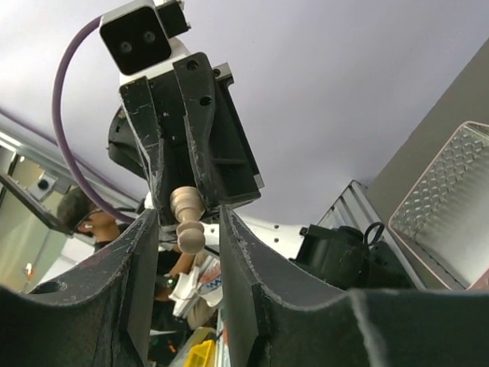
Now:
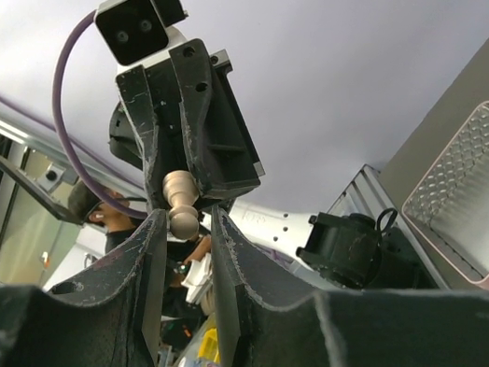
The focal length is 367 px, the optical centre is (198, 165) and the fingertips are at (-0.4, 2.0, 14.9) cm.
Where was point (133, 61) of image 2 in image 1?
[136, 71]
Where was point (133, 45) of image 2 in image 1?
[137, 55]
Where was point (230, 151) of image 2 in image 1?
[232, 165]
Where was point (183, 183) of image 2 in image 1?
[190, 199]
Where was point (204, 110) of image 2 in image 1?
[209, 125]
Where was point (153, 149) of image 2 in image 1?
[159, 164]
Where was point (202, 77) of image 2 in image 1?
[205, 91]
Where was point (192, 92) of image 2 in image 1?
[196, 106]
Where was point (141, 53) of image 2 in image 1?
[144, 64]
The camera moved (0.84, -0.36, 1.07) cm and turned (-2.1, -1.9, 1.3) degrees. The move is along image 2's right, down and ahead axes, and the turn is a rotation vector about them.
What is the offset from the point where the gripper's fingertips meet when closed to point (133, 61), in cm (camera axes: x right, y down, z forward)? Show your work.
Match in image 1: (136, 71)
Lens distortion: small, but the shift is too small to rely on once the turn is undone
Depth by eye ≈ 26.4 cm
Right of the camera = (x - centre x) × depth / focal length = (133 - 198) × 26.4 / 367 = -4.7 cm
Down from the camera = (y - centre y) × depth / focal length = (61 - 165) × 26.4 / 367 = -7.5 cm
From the fingertips = (right, down, depth) - fingertips = (-4.7, -7.5, 26.4) - (-0.4, 2.0, 14.9) = (-4.3, -9.5, 11.5) cm
Between the fingers? no
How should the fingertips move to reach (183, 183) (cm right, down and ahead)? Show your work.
Match in image 1: (190, 199)
Lens distortion: small
With the camera's turn undone = (190, 199) rotated by (2.1, 1.9, -1.3) degrees = (203, 186)
Shift in x = 203 - 183 = 20 px
Pixels from centre = 203 - 198 = 5 px
Depth = (focal length × move right - pixels from centre × move ahead) / shift = (367 × 0.84 - 5 × 1.07) / 20 = (308.28 - 5.35) / 20 = 302.93 / 20 = 15.1 cm
Right of the camera = (x - centre x) × depth / focal length = (183 - 198) × 15.1 / 367 = -0.6 cm
Down from the camera = (y - centre y) × depth / focal length = (183 - 165) × 15.1 / 367 = 0.7 cm
From the fingertips = (right, down, depth) - fingertips = (-0.6, 0.7, 15.1) - (-0.4, 2.0, 14.9) = (-0.2, -1.3, 0.2) cm
Between the fingers? maybe
